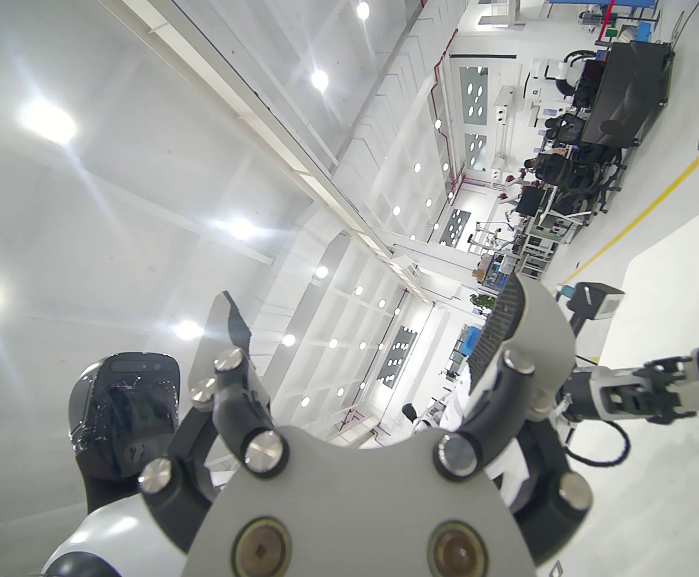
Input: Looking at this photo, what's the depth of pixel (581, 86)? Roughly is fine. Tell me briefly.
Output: It's about 2.9 meters away.
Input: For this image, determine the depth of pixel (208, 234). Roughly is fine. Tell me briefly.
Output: 3.4 meters or so.
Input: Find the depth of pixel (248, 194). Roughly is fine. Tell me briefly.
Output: Pixel (248, 194) sits about 3.7 meters away.
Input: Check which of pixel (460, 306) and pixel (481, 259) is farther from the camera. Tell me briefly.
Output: Probably pixel (460, 306).
